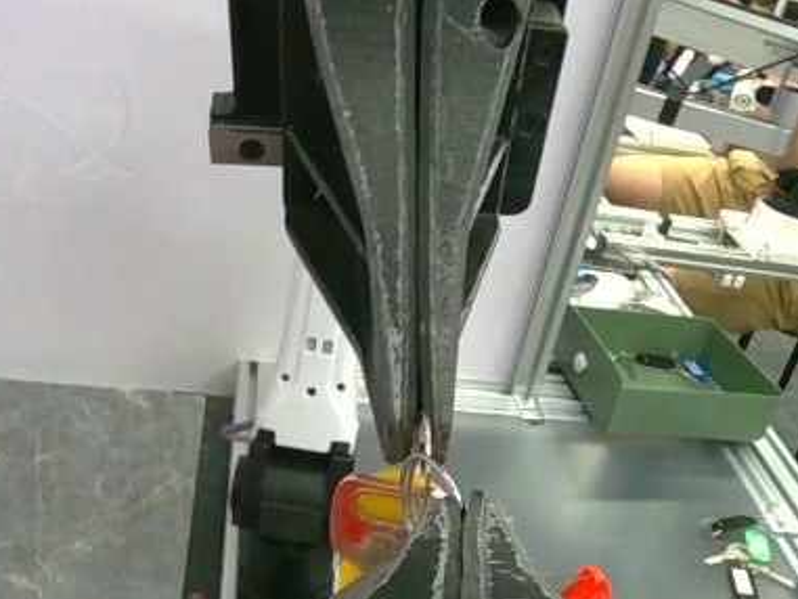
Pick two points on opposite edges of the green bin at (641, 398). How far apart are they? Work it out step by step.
Real span ≈ 23.4 cm
Edges: (562, 367), (775, 386)
Span in pixels = √((775 - 562)² + (386 - 367)²) = 214 px
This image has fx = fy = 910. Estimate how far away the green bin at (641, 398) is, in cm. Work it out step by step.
Depth = focal length × real span / span in pixels = 910 × 23.4 / 214 = 99.5 cm
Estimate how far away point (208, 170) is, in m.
0.79
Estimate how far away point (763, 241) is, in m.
1.47
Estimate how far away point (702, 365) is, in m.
1.11
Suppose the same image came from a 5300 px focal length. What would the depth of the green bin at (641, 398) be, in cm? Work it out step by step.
Depth = focal length × real span / span in pixels = 5300 × 23.4 / 214 = 579.5 cm
